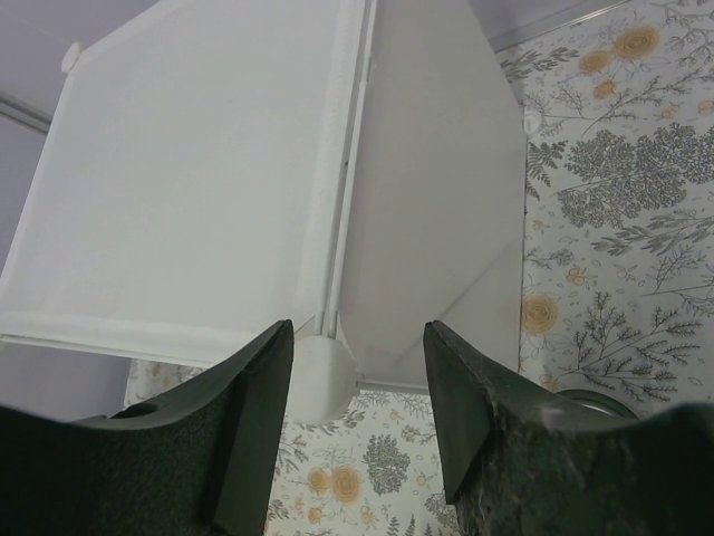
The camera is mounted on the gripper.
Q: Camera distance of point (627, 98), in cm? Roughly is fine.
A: Point (627, 98) sits about 44 cm away.
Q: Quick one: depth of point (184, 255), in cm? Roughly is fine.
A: The camera is 25 cm from point (184, 255).
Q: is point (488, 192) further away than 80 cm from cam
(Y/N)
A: N.
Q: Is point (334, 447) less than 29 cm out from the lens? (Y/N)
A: N.
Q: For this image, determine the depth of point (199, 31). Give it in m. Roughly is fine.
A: It's roughly 0.31 m from the lens.
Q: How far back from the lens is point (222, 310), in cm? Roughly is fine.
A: The camera is 22 cm from point (222, 310).
